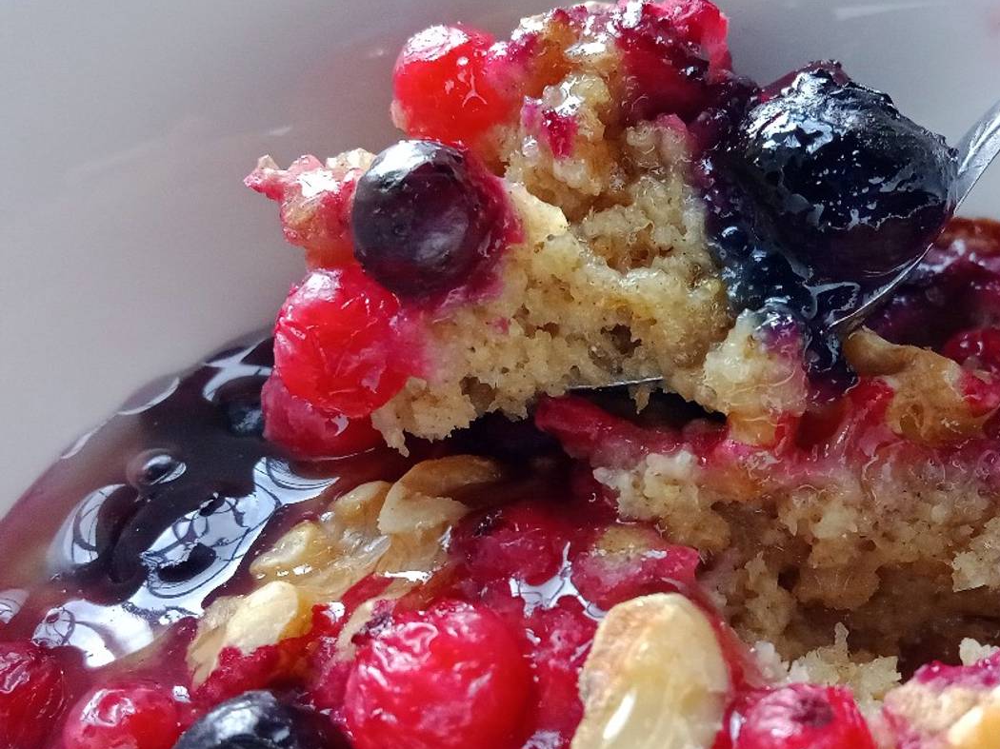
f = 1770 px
I need to know: is the blueberry at (x=845, y=174) over 200 mm from the camera?
Answer: no
Tell me the distance from the viewpoint to the red currant at (x=437, y=695). [millimetres] Leave out the unit.
Answer: 91
Could you estimate how far the spot at (x=686, y=338) is from the camera (millimetres)? Leave out the unit.
Answer: 104
